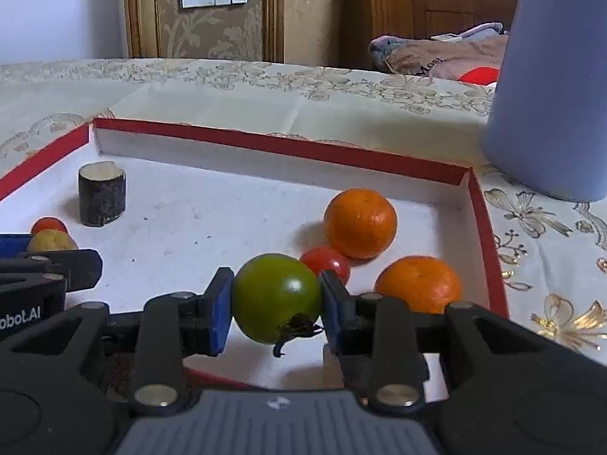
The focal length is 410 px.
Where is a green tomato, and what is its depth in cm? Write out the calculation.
Position in the image: (274, 286)
Edge pixels: (253, 257), (288, 321)
Size in the image = sqrt((288 - 253)**2 + (321 - 257)**2) = 73 px
Real size ~ 2.4 cm
Distance from the camera = focal length * real size / size in the image = 410 * 2.4 / 73 = 13.5 cm
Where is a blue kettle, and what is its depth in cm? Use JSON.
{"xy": [565, 110], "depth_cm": 27.6}
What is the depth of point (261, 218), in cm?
27.1
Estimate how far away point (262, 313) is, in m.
0.123
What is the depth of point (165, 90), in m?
0.489
